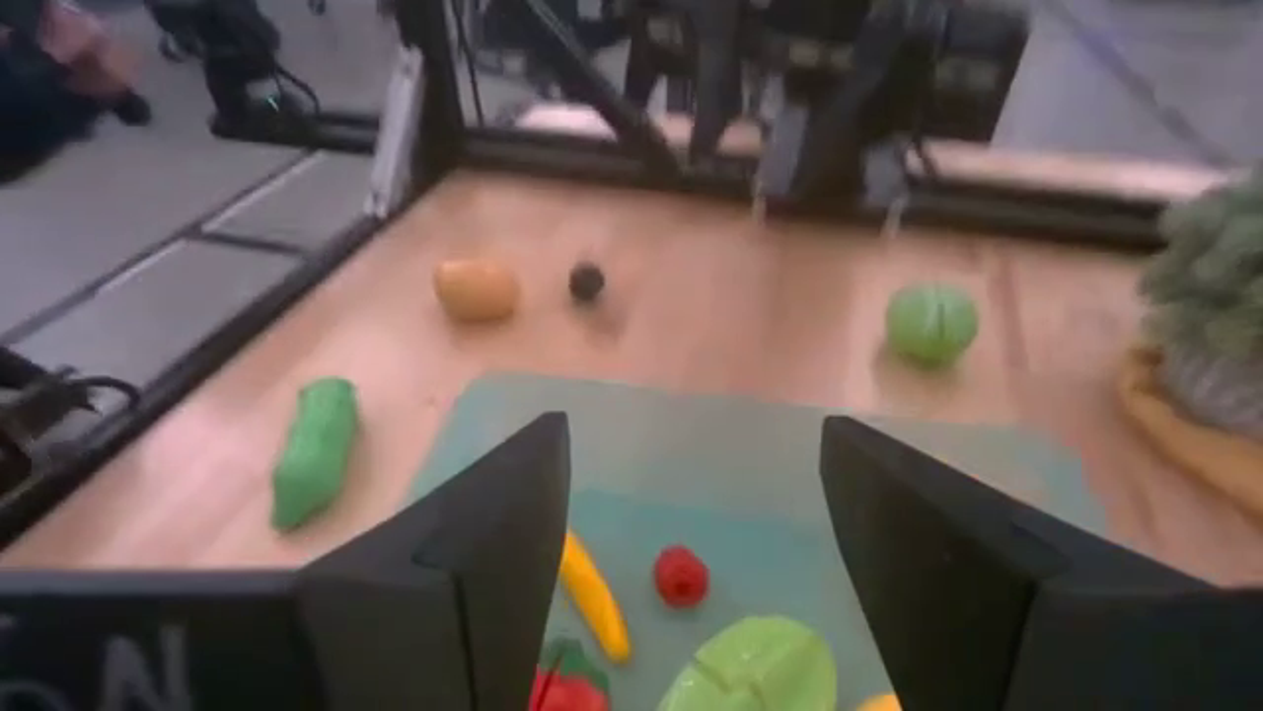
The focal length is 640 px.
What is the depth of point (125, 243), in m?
2.201
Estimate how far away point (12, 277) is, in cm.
202.7
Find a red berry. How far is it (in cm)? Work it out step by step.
Pixel: (681, 575)
Endpoints: (680, 546), (680, 607)
Apparent span = 607 - 546 = 61 px
Actual span ≈ 2.5 cm
Depth = focal length * actual span / apparent span = 640 * 2.5 / 61 = 26.2 cm
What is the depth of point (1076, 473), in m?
0.249
